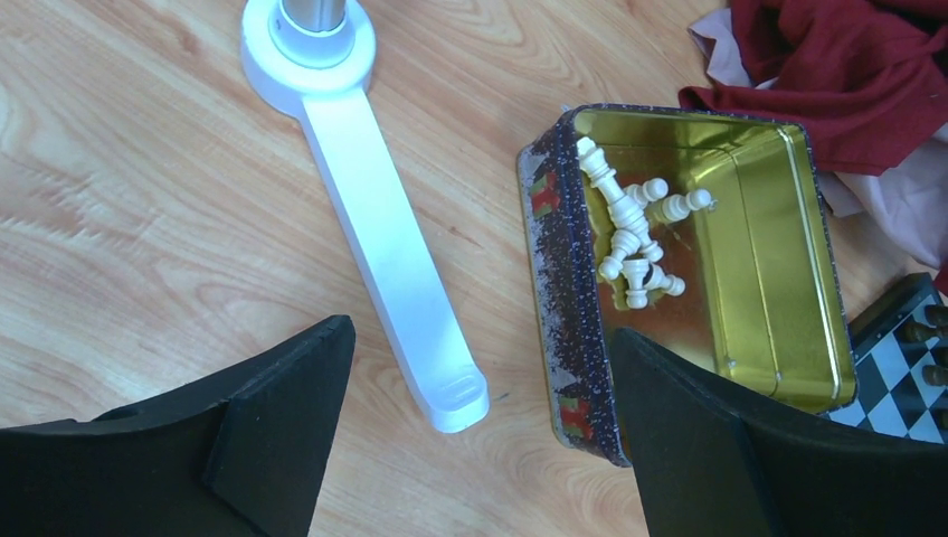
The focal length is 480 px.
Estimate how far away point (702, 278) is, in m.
0.305
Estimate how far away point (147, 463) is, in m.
0.059
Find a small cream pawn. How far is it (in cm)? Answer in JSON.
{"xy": [626, 243], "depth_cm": 26.9}
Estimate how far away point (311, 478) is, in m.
0.117
